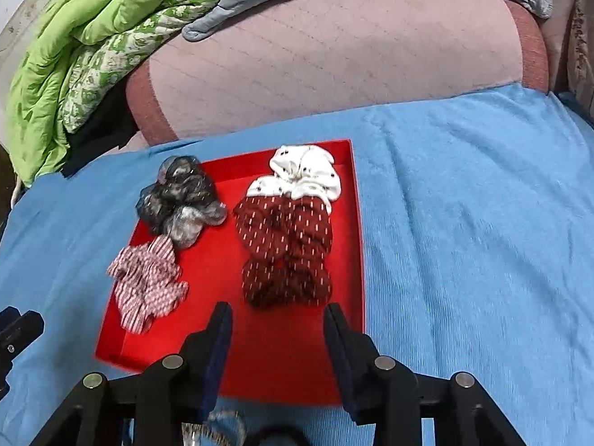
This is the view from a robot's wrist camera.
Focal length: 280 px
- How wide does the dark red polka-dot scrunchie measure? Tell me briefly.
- Something like 6.2 centimetres.
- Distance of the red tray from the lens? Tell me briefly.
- Maybe 19.6 centimetres.
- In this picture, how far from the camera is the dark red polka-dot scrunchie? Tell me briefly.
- Roughly 21.8 centimetres.
